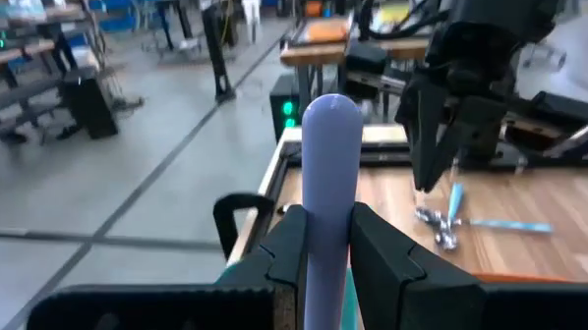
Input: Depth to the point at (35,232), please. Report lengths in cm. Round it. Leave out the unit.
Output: 190
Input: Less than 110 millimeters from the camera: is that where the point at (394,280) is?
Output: yes
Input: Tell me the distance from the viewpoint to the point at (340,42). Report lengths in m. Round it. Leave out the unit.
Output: 1.57
